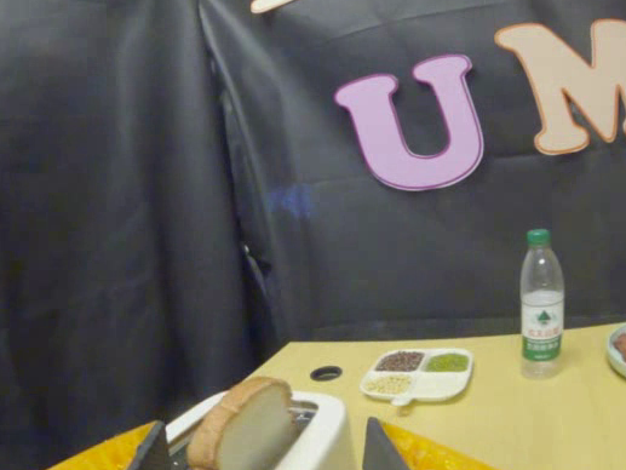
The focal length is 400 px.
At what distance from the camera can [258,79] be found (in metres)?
0.96

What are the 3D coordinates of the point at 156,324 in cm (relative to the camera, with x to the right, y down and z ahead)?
(-31.0, 20.0, 72.8)

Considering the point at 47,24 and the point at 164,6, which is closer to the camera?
the point at 47,24

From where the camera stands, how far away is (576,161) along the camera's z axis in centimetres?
66.9

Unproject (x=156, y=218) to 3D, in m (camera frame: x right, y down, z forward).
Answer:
(-0.321, -0.044, 0.780)

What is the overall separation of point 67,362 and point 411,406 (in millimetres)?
578

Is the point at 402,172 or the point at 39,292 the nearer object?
the point at 39,292

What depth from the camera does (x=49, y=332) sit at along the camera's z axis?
55.5 cm

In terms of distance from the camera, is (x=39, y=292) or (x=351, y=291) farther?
(x=351, y=291)

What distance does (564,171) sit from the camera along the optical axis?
2.251ft

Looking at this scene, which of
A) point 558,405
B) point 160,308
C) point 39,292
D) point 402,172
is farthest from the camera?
point 402,172

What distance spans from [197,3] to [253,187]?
0.69 m

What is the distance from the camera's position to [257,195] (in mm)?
958

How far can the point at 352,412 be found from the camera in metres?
0.50

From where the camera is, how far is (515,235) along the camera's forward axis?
2.494ft

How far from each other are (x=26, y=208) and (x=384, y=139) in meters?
0.74

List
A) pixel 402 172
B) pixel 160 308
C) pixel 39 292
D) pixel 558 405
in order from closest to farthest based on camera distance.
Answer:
pixel 558 405 → pixel 39 292 → pixel 160 308 → pixel 402 172

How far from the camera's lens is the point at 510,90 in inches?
27.75

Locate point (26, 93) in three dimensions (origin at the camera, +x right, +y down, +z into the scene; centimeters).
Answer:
(-52.4, -32.8, 56.1)

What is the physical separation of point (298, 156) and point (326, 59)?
291 millimetres

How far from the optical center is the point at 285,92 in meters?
0.95

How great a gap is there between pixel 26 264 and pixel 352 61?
2.757ft

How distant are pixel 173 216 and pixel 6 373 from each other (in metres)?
0.50
